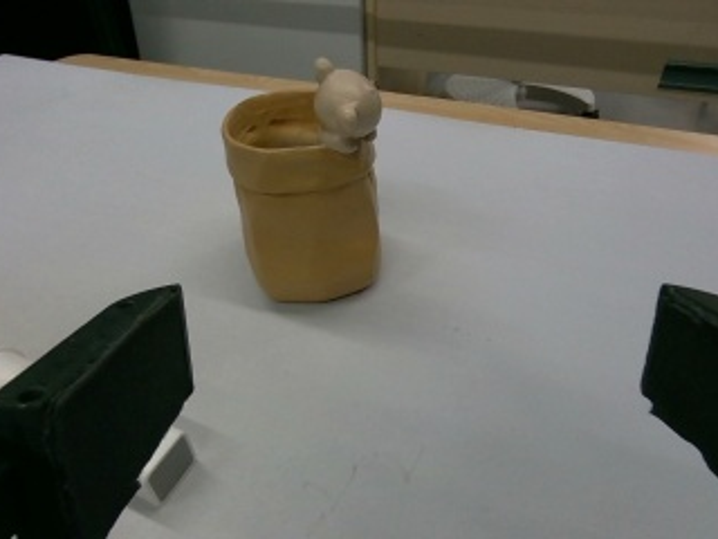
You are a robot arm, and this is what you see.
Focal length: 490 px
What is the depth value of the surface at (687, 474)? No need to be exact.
16 centimeters.
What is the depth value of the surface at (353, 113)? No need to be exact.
18 centimeters.
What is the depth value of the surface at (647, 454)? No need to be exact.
17 centimeters.
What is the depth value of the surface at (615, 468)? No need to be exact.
16 centimeters.
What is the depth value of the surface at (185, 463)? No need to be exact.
17 centimeters.
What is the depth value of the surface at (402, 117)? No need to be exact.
41 centimeters.
